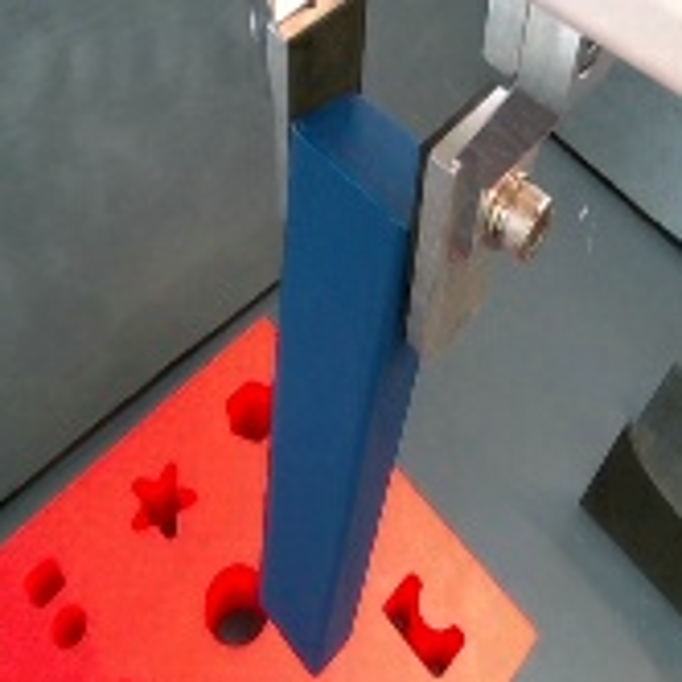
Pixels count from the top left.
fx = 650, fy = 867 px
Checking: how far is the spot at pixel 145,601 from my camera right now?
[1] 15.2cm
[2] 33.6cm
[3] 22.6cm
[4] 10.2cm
[2]
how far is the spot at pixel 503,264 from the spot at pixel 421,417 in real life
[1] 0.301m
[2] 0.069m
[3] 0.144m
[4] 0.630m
[3]
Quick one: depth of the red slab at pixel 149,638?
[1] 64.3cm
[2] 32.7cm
[2]
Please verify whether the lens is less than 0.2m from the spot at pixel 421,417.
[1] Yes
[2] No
[2]
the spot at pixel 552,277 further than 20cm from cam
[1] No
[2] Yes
[2]
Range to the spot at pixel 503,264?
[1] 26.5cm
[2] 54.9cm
[2]
